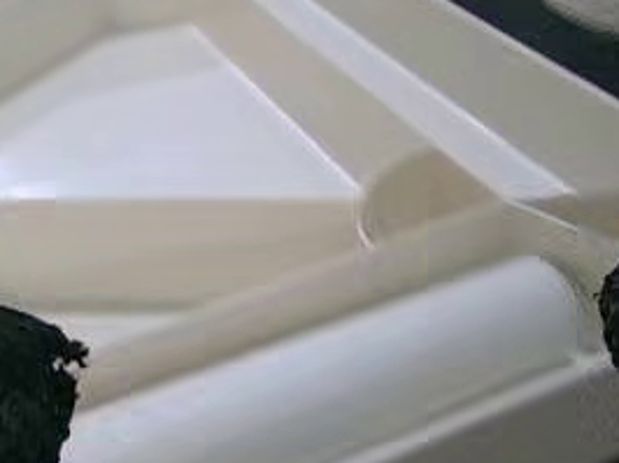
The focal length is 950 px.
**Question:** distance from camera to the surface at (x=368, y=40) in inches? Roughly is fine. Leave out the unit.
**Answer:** 13

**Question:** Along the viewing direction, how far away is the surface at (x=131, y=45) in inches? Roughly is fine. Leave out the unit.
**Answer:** 14

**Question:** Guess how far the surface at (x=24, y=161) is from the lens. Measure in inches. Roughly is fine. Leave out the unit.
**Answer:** 11

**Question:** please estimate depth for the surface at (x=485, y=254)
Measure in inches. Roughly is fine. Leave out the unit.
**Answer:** 8

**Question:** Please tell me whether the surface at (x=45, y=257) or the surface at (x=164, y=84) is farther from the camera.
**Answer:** surface at (x=164, y=84)

